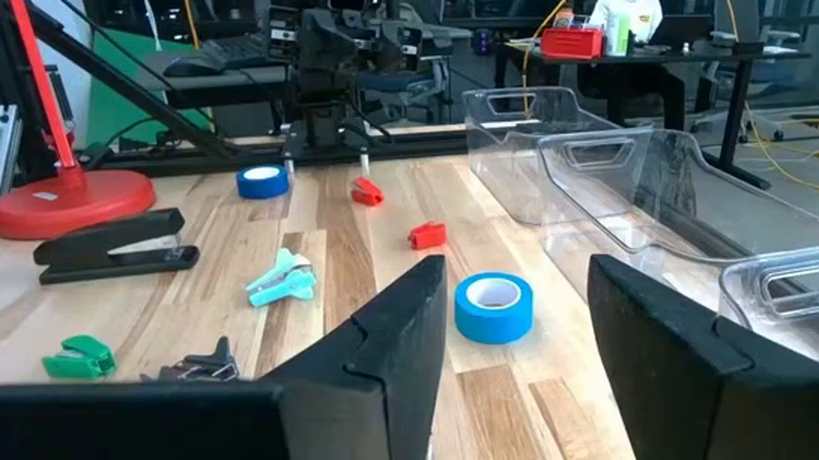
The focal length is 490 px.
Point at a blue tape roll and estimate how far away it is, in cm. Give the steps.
Position in the image: (493, 293)
Endpoints: (456, 308), (532, 308)
Size in the image = 532 - 456 = 76 px
Actual size ≈ 5.7 cm
Distance from the camera = focal length × actual size / size in the image = 490 × 5.7 / 76 = 36.8 cm
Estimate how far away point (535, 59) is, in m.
2.826
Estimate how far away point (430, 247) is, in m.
0.498
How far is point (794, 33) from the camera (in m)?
4.025
